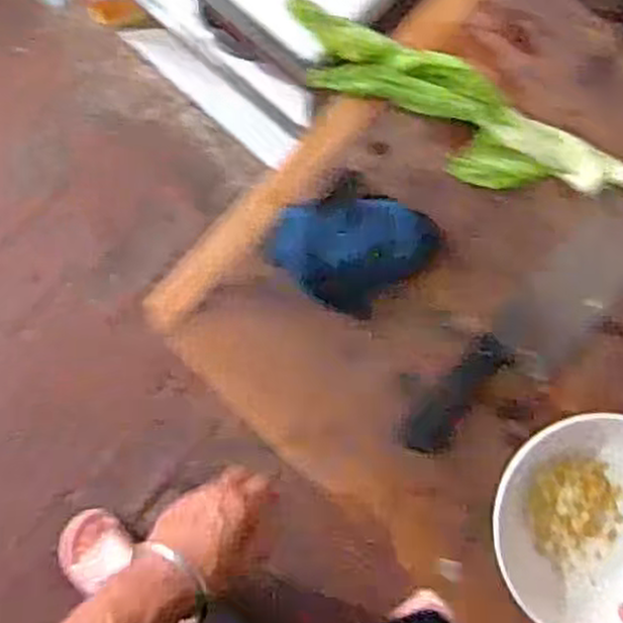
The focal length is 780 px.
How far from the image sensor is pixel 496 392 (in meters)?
0.646

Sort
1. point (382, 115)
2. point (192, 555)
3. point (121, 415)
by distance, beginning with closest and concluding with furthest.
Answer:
point (192, 555) < point (382, 115) < point (121, 415)

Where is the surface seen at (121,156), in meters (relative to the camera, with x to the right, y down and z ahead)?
(-0.348, -0.288, 1.419)

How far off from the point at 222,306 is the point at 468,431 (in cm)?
22.4

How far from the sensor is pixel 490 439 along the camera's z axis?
64.5 cm

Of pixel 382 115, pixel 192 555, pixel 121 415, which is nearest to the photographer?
pixel 192 555

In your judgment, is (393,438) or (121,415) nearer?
(393,438)

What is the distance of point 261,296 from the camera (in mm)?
647

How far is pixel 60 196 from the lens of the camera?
1427mm

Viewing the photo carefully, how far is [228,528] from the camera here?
51.8 cm

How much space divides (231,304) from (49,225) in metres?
0.888

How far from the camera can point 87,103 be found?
141.3 centimetres

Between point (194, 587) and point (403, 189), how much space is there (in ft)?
1.116

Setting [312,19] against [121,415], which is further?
[121,415]

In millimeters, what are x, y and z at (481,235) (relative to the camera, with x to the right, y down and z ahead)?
(142, -65, 649)

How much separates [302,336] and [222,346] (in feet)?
0.215

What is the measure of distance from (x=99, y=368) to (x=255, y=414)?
81.7 cm

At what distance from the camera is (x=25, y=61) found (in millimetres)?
1390

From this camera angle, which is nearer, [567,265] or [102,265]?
[567,265]

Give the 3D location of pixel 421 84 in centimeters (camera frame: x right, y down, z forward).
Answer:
(9.3, -19.2, 64.1)

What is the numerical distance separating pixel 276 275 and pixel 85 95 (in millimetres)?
931

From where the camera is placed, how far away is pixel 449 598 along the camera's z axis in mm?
624

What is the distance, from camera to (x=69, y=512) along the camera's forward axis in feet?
4.429
